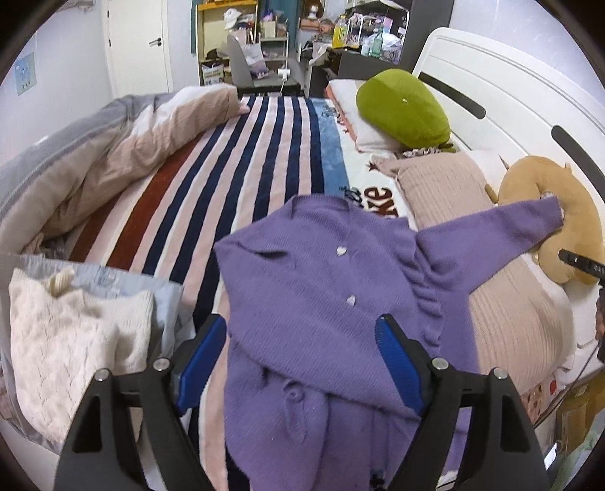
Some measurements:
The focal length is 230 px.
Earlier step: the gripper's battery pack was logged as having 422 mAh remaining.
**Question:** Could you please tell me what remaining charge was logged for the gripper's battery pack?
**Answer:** The logged remaining charge was 422 mAh.

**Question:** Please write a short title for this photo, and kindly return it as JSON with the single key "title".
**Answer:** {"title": "Purple Cardigan Laid Out on a Striped Bed"}

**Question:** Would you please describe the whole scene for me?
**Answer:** A purple knit cardigan lies on a bed with a striped cover, with one sleeve stretched out towards the pillows and cushions by the white headboard. A bunched-up quilt lies along the left side of the bed, and a white knit item sits nearby on light blue fabric. In the background there are a white door, a chair and a cluttered desk area, while dark gripper jaws with blue pads reach in from the bottom.

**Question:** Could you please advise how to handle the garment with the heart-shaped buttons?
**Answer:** Grip gently, avoid stretching the knit

**Question:** Checking: how far is the striped bed cover near [242, 159] from my camera right now?
**Answer:** The depth is 61.3 cm.

**Question:** Depth order question: does the purple knit cardigan near [317, 287] come after the green cushion near [404, 110] going away from the camera?
**Answer:** no

